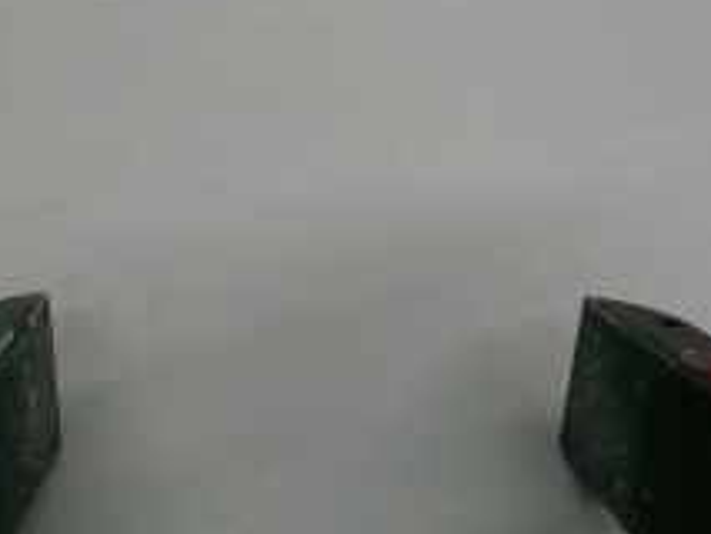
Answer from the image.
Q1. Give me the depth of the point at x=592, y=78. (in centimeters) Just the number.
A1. 17.5

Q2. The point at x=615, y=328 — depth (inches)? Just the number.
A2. 3.8

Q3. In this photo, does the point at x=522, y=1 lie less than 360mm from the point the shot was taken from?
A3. yes

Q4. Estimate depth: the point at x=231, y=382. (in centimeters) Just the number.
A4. 13.5

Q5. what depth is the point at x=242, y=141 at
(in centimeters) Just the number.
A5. 15.5

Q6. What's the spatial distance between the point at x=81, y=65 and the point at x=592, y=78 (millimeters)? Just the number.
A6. 115

